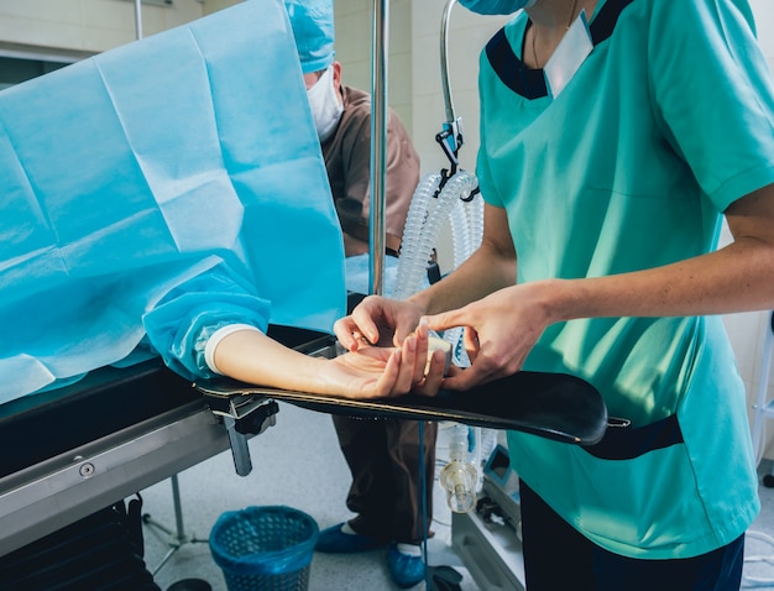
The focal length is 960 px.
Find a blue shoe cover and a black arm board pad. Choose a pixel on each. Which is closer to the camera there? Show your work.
Blue shoe cover: at (344, 542), depth ≈ 247.6 cm
Black arm board pad: at (470, 408), depth ≈ 118.2 cm
Depths: 118.2 < 247.6
Closer: black arm board pad
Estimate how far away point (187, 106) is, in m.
1.61
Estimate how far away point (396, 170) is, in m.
2.32
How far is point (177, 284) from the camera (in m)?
1.54
